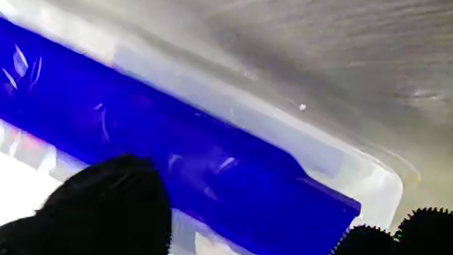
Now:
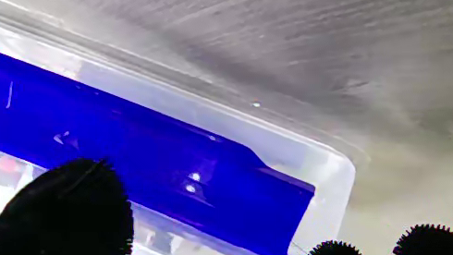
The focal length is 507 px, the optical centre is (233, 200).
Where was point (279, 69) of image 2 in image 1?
[333, 70]
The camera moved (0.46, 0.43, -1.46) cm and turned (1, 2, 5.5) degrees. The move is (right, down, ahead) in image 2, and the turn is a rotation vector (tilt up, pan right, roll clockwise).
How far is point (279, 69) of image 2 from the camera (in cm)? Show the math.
Match in image 1: (333, 70)
Lens distortion: small
With the camera's turn undone = (333, 70) rotated by (-1, -2, -5.5) degrees = (302, 72)
Parallax in x = 302 − 279 = 23 px
Pixels from centre = 302 − 233 = 69 px
Depth = (focal length × move right − pixels from centre × move ahead) ÷ parallax = (507 × 0.46 − 69 × (-1.46)) ÷ 23 = (233.22 − (-100.74)) ÷ 23 = 333.96 ÷ 23 = 14.5 cm
